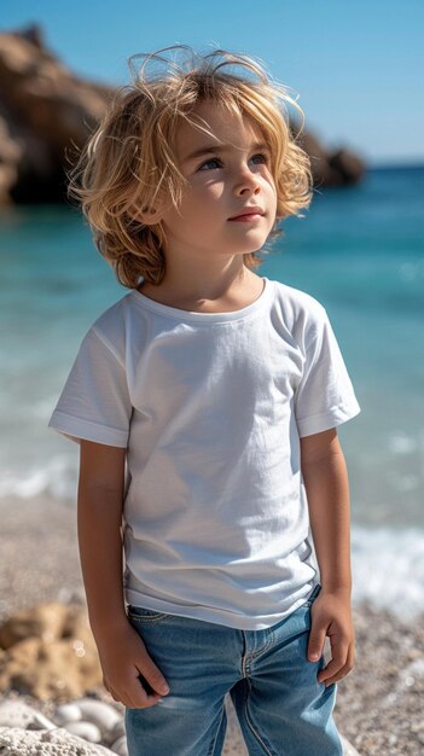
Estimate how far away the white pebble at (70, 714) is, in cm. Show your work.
Opposite edges: (55, 717), (81, 711)
Physical span ≈ 7.2 cm
Span in the image = √((81 - 55)² + (717 - 711)²) = 27 px
Focal length ≈ 930 px
Depth = focal length × physical span / span in the image = 930 × 7.2 / 27 = 248.0 cm
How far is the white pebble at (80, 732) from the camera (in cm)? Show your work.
Opposite edges: (66, 724), (101, 740)
Physical span ≈ 9.9 cm
Span in the image = √((101 - 66)² + (740 - 724)²) = 38 px
Depth = focal length × physical span / span in the image = 930 × 9.9 / 38 = 242.3 cm
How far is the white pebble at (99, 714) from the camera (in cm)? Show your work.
Opposite edges: (76, 701), (118, 728)
Physical span ≈ 13.5 cm
Span in the image = √((118 - 76)² + (728 - 701)²) = 50 px
Depth = focal length × physical span / span in the image = 930 × 13.5 / 50 = 251.1 cm
